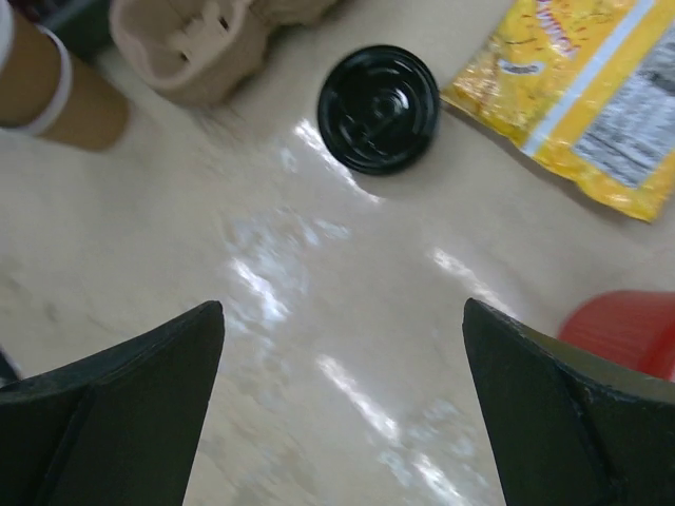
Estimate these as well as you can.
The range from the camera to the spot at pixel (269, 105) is 37 centimeters.
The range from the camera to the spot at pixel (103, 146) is 40 centimeters.
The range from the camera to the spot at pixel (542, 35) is 30 centimeters.
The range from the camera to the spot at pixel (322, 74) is 36 centimeters.
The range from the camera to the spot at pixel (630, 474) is 6 centimeters.
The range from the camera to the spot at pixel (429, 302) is 33 centimeters.
